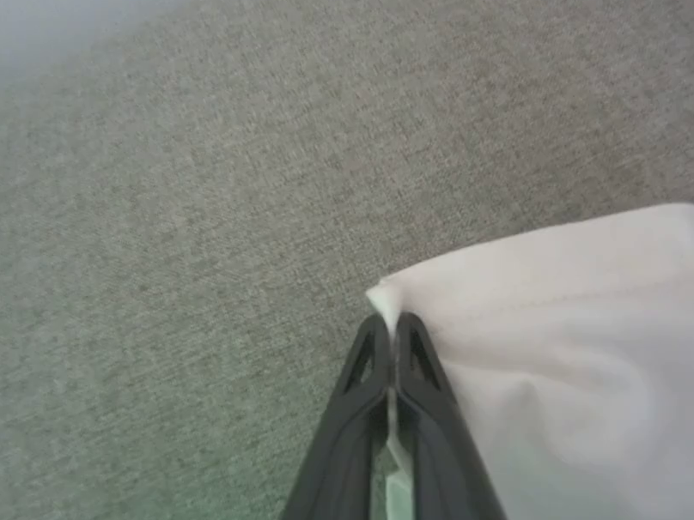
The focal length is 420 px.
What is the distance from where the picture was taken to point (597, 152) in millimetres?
110

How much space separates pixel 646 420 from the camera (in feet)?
0.272

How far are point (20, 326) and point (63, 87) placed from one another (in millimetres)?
86

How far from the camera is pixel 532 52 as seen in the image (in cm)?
12.4

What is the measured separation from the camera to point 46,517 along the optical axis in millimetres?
110

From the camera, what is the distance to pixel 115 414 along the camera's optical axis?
0.378 feet

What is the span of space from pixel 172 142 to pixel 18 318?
0.221 ft

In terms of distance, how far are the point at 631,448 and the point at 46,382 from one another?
5.78 inches

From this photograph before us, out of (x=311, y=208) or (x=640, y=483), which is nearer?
(x=640, y=483)

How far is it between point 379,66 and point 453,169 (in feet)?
0.147

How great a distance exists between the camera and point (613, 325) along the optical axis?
0.089 meters

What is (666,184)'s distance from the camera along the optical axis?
10.3cm

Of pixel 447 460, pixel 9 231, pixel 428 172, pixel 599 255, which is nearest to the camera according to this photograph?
pixel 447 460

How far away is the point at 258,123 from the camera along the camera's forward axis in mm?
138

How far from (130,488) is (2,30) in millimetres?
291

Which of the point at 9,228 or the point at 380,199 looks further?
the point at 9,228

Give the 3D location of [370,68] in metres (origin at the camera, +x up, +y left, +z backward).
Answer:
(0.061, -0.008, -0.136)

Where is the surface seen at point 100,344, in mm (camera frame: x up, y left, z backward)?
(-23, 66, -123)

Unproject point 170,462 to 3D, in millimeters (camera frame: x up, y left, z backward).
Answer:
(-50, 43, -108)

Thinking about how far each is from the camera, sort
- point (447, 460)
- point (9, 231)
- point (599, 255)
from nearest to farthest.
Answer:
point (447, 460)
point (599, 255)
point (9, 231)

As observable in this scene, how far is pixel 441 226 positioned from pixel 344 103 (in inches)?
2.04

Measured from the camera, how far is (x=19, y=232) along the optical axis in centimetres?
14.3

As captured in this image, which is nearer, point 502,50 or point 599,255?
point 599,255
